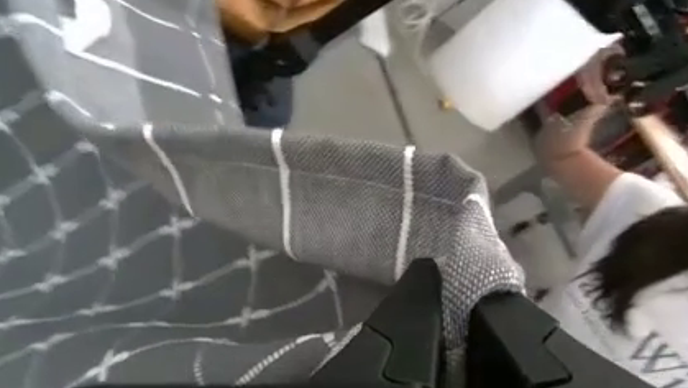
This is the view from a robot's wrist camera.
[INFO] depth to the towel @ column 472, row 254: 0.3ft
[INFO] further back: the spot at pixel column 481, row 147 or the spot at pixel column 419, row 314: the spot at pixel column 481, row 147
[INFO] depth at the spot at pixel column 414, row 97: 9.3ft
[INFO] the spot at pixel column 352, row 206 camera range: 0.4ft
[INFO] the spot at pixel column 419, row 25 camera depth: 10.5ft
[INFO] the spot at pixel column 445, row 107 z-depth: 9.9ft
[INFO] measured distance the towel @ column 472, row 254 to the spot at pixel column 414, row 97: 9.2ft
